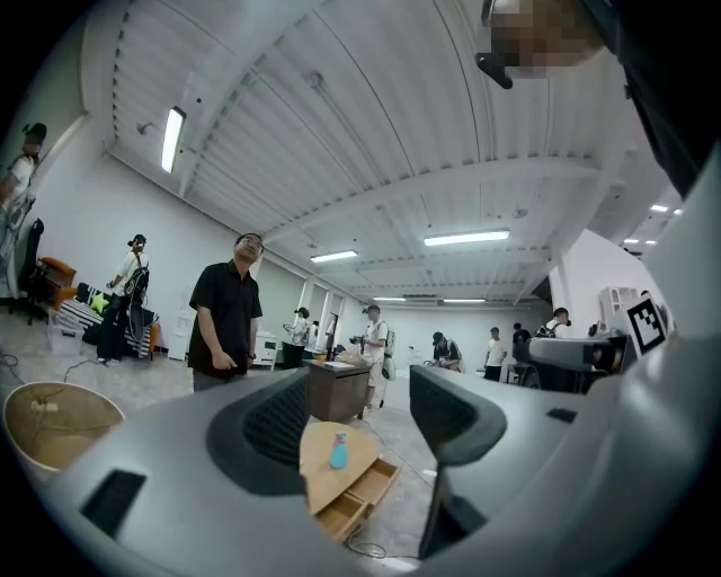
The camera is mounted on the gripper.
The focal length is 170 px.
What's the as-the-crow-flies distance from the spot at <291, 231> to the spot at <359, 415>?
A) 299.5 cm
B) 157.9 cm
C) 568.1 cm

A) 299.5 cm

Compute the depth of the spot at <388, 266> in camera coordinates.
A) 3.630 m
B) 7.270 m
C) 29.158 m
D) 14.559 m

A) 3.630 m

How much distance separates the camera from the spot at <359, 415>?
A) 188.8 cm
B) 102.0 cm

A) 188.8 cm

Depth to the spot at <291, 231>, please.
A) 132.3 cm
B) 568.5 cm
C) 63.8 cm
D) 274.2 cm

D) 274.2 cm

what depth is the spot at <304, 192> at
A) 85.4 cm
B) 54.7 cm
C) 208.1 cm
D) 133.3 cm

C) 208.1 cm

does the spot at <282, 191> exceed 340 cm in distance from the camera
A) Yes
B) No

B) No

